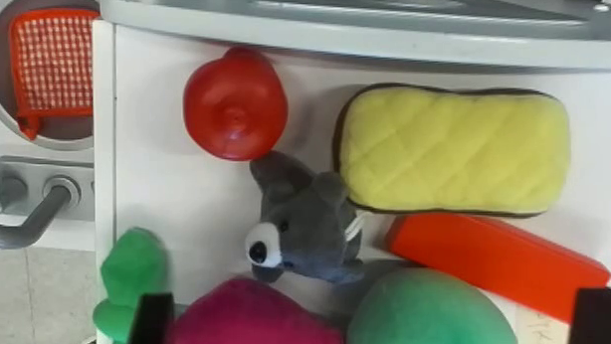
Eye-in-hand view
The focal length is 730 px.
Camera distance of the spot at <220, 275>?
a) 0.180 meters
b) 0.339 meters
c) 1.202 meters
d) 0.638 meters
b
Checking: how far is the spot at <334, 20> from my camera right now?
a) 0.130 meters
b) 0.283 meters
b
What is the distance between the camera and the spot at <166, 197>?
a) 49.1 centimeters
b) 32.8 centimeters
b
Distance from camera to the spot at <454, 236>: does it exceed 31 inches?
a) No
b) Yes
a
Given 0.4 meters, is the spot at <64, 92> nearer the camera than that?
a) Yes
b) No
b
